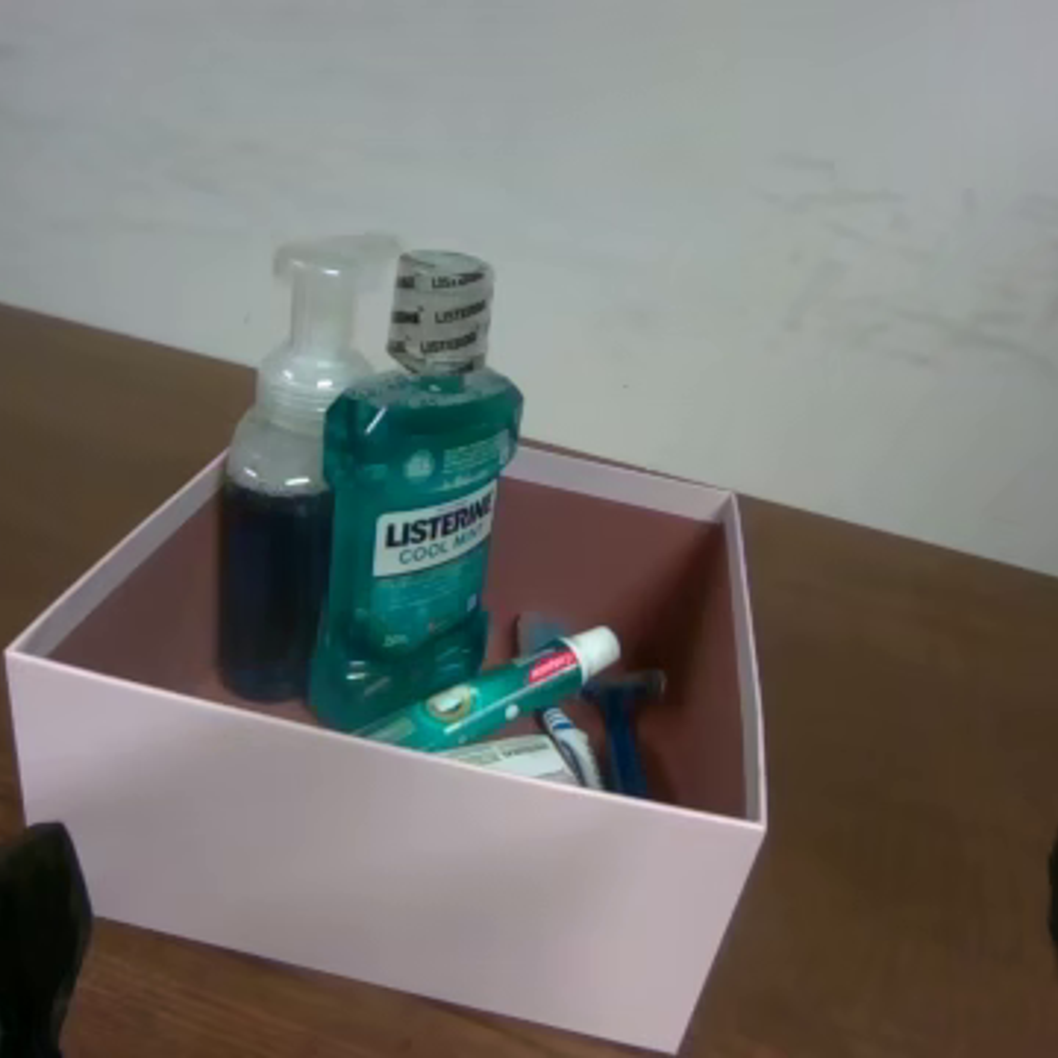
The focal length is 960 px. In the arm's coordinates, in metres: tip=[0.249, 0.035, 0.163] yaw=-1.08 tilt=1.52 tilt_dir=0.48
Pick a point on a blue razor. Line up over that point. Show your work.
Blue razor: at (627, 721)
Going straight down, the gripper lands: below the picture
Gap right in the picture ≈ 0.063 m
Gap up in the picture ≈ 0.244 m
Picture right, in the arm's axes = (cos(yaw), sin(yaw)) = (cos(-1.08), sin(-1.08)) = (0.471, -0.882)
Picture up, in the arm's axes = (-sin(yaw), cos(yaw)) = (0.882, 0.471)
Move = gap right · picture right + gap up · picture up = 0.063 · (0.471, -0.882) + 0.244 · (0.882, 0.471) = (0.245, 0.059) m
Target = tip + move = (0.249, 0.035) + (0.245, 0.059) = (0.494, 0.094) m
Distance to move = √(0.245² + 0.059²) = 0.252 m
Already lined up (within 0.02 m)? 0.252 ≥ 0.02, so no
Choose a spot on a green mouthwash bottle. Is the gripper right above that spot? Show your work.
Green mouthwash bottle: at (412, 533)
Going straight down, the gripper lands: below the picture
Gap right in the picture ≈ -0.032 m
Gap up in the picture ≈ 0.216 m
Picture right, in the arm's axes = (cos(yaw), sin(yaw)) = (cos(-1.08), sin(-1.08)) = (0.471, -0.882)
Picture up, in the arm's axes = (-sin(yaw), cos(yaw)) = (0.882, 0.471)
Move = gap right · picture right + gap up · picture up = -0.032 · (0.471, -0.882) + 0.216 · (0.882, 0.471) = (0.175, 0.130) m
Target = tip + move = (0.249, 0.035) + (0.175, 0.130) = (0.424, 0.165) m
Distance to move = √(0.175² + 0.130²) = 0.218 m
Lined up (within 0.02 m)? 0.218 ≥ 0.02, so no
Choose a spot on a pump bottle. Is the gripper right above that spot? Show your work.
Pump bottle: at (280, 501)
Going straight down, the gripper lands: below the picture
Gap right in the picture ≈ -0.078 m
Gap up in the picture ≈ 0.227 m
Picture right, in the arm's axes = (cos(yaw), sin(yaw)) = (cos(-1.08), sin(-1.08)) = (0.471, -0.882)
Picture up, in the arm's axes = (-sin(yaw), cos(yaw)) = (0.882, 0.471)
Move = gap right · picture right + gap up · picture up = -0.078 · (0.471, -0.882) + 0.227 · (0.882, 0.471) = (0.163, 0.176) m
Target = tip + move = (0.249, 0.035) + (0.163, 0.176) = (0.412, 0.211) m
Distance to move = √(0.163² + 0.176²) = 0.240 m
Lined up (within 0.02 m)? 0.240 ≥ 0.02, so no
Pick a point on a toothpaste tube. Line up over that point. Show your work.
Toothpaste tube: at (512, 692)
Going straight down, the gripper lands: below the picture
Gap right in the picture ≈ 0.013 m
Gap up in the picture ≈ 0.228 m
Picture right, in the arm's axes = (cos(yaw), sin(yaw)) = (cos(-1.08), sin(-1.08)) = (0.471, -0.882)
Picture up, in the arm's axes = (-sin(yaw), cos(yaw)) = (0.882, 0.471)
Move = gap right · picture right + gap up · picture up = 0.013 · (0.471, -0.882) + 0.228 · (0.882, 0.471) = (0.207, 0.096) m
Target = tip + move = (0.249, 0.035) + (0.207, 0.096) = (0.456, 0.131) m
Distance to move = √(0.207² + 0.096²) = 0.228 m
Already lined up (within 0.02 m)? 0.228 ≥ 0.02, so no
